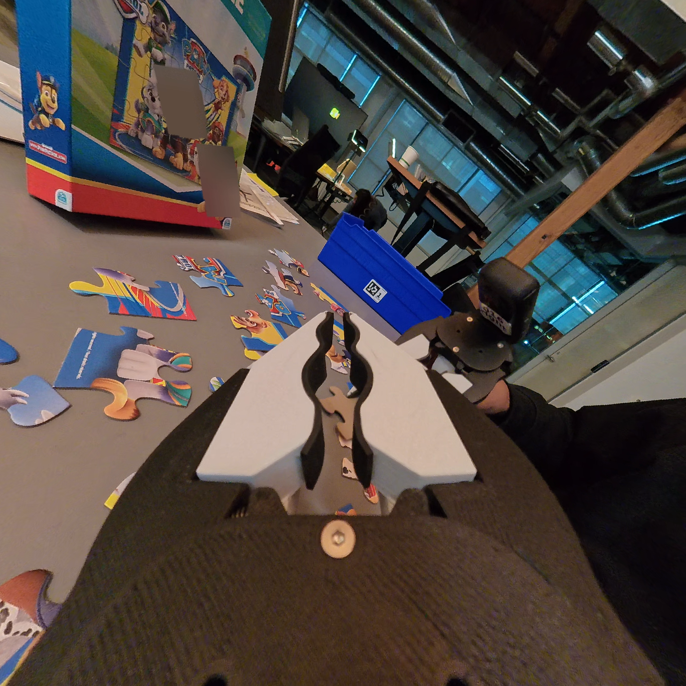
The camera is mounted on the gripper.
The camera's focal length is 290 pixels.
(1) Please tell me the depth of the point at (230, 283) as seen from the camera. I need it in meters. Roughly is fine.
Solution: 0.30
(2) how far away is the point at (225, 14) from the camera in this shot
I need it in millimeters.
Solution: 244
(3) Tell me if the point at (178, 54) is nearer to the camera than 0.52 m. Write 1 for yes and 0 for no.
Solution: 1
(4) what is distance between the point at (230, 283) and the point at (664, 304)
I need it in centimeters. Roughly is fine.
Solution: 406
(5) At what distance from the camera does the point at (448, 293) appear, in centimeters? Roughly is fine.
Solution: 266
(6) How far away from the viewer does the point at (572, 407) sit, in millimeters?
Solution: 2605
